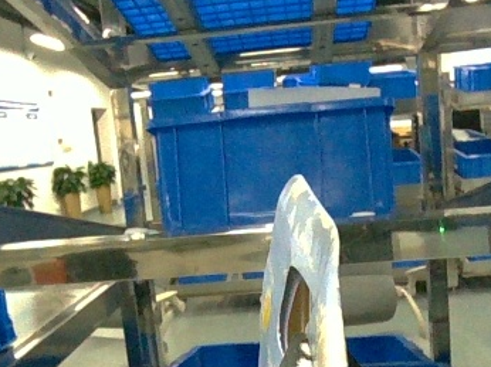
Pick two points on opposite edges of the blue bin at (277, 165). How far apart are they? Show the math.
Real size: about 32.7 cm
Edge pixels: (160, 177), (390, 154)
Apparent size = sqrt((390 - 160)^2 + (177 - 154)^2) = 231 px
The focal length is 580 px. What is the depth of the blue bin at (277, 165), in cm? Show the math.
Distance from the camera = focal length * real size / apparent size = 580 * 32.7 / 231 = 82.1 cm
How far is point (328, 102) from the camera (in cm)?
79.2
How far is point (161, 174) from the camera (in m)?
0.830
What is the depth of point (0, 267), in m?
0.543
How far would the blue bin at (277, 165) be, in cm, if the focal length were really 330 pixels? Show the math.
Distance from the camera = focal length * real size / apparent size = 330 * 32.7 / 231 = 46.7 cm
